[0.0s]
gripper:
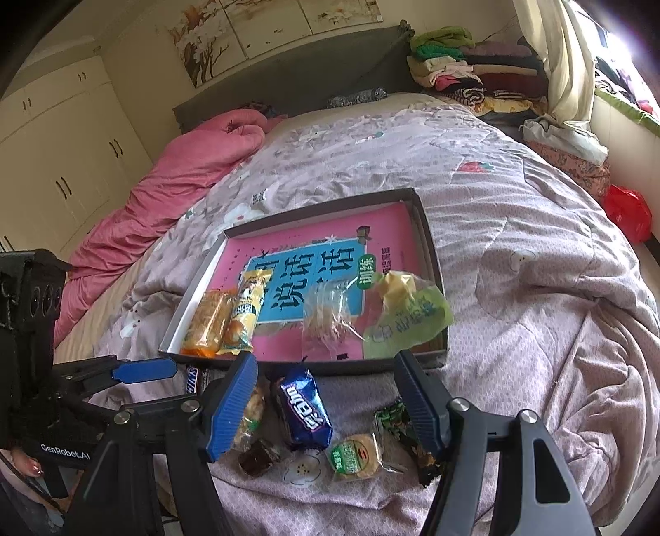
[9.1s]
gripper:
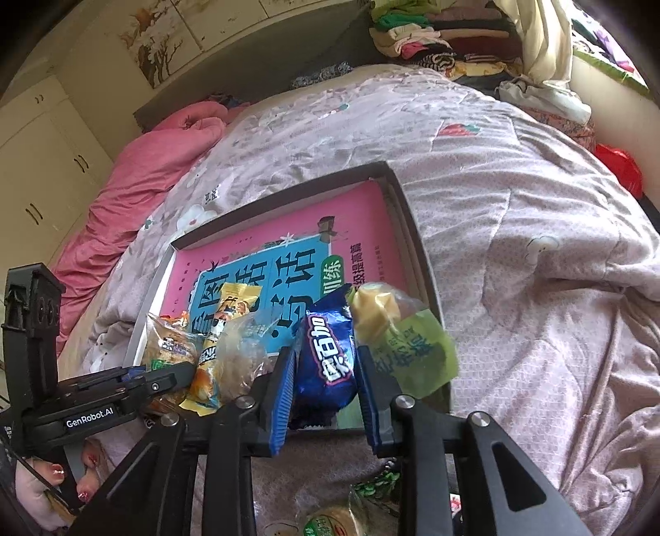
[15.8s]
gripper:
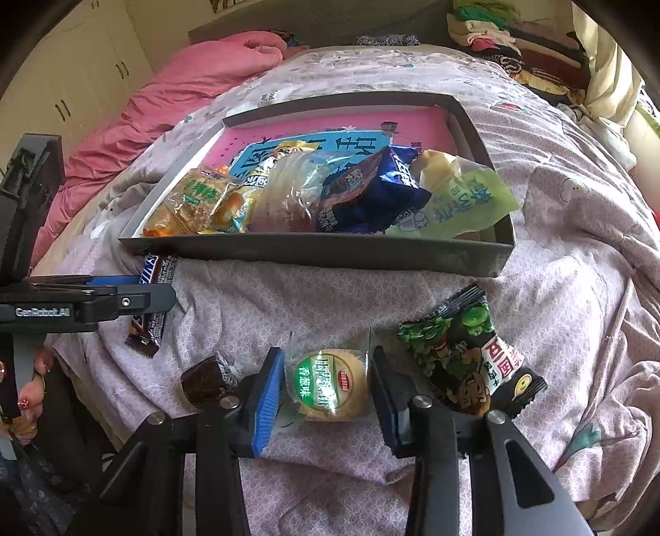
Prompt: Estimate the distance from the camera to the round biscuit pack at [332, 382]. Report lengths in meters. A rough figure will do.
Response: 0.10 meters

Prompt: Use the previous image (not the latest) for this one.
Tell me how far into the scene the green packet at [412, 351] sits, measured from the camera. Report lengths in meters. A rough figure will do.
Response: 0.12 meters

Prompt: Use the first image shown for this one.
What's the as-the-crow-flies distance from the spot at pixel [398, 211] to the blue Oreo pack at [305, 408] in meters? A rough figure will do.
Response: 0.25 meters

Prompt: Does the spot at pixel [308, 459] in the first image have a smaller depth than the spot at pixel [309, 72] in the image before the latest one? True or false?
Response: true

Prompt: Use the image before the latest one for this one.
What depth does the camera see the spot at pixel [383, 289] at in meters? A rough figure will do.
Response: 0.14 meters

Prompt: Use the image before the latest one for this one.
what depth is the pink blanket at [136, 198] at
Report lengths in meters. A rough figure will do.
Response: 0.56 meters

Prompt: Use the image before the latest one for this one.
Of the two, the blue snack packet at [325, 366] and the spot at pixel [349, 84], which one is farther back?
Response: the spot at pixel [349, 84]

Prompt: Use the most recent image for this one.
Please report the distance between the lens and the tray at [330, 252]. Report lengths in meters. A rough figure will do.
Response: 0.13 meters

